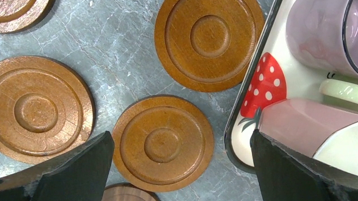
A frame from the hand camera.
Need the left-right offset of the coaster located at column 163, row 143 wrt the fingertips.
2.1 cm left
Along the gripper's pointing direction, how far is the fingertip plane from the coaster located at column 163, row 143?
about 5.7 cm
